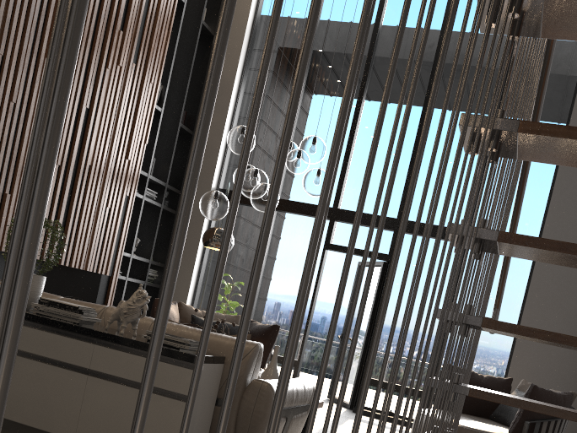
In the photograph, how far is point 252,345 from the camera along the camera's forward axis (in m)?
3.96

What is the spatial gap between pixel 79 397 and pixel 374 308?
622 centimetres

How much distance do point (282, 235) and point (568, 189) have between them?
3574mm

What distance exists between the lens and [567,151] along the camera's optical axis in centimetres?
189

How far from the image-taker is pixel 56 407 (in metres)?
3.73

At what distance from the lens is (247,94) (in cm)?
1065

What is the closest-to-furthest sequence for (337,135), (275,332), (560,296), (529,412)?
(337,135), (529,412), (275,332), (560,296)

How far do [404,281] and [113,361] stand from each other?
292 centimetres

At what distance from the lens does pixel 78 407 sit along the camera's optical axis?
12.1 feet

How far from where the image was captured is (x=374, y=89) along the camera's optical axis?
10125 mm

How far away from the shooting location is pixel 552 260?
2130mm

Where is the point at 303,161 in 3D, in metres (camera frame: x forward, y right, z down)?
(5.75, 0.11, -0.40)

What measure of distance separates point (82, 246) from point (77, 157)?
3.07 ft

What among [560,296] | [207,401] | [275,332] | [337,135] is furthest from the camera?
[560,296]

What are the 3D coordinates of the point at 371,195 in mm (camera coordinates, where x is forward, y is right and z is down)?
(9852, 1073, -255)

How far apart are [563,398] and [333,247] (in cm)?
380

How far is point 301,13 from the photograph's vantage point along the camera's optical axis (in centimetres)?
1063

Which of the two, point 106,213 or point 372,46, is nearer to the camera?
point 106,213

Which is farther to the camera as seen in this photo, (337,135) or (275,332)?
(275,332)

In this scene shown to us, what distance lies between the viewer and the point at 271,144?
1040cm

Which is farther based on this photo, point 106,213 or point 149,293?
point 149,293

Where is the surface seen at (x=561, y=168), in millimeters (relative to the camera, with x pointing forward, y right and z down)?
(8982, 3167, -529)

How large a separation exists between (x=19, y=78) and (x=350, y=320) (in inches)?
251
